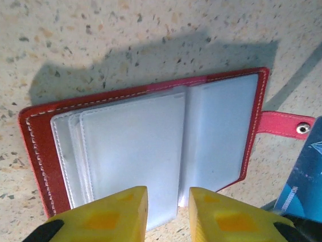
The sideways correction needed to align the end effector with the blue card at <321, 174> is 8.8cm right.
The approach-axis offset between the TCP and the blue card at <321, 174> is 3.1cm.
